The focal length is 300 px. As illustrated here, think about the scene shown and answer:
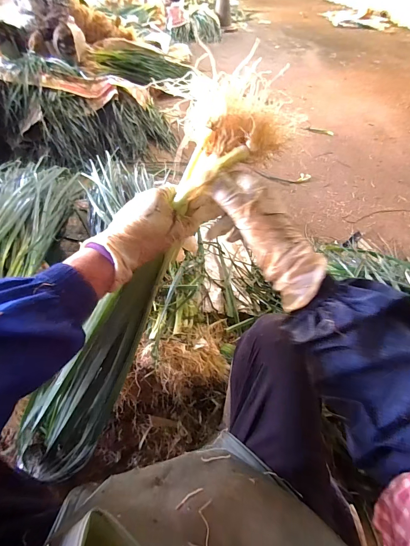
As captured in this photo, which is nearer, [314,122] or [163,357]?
[163,357]

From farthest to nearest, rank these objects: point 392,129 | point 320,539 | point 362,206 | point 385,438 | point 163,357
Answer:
point 392,129
point 362,206
point 163,357
point 385,438
point 320,539

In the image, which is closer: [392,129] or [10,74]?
[10,74]

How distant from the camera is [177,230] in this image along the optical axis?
320mm

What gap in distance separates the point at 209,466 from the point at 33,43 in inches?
108.18

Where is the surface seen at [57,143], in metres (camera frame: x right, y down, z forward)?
(-0.771, -0.682, 1.568)

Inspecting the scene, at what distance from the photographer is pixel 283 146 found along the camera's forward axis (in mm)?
1815

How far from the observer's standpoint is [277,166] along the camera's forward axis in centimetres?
164.1

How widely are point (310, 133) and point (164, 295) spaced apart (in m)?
1.715

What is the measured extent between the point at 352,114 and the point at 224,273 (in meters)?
2.047

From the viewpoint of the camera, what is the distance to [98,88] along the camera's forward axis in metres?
1.683

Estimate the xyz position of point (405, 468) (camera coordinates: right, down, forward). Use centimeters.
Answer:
(16.7, 16.3, 24.8)

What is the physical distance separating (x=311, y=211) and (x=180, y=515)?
138.1 cm

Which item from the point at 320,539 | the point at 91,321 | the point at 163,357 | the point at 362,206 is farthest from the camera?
the point at 362,206

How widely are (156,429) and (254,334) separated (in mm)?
465

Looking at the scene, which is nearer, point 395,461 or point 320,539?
point 320,539

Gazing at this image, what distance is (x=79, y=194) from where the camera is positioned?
1.111 meters

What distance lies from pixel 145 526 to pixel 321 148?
6.738ft

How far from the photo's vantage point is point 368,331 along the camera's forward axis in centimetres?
27.0

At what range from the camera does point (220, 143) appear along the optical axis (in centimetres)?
32.3

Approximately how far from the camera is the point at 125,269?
0.283 m

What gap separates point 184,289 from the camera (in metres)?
0.747

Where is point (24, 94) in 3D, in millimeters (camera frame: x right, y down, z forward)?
(-922, -910, 1526)
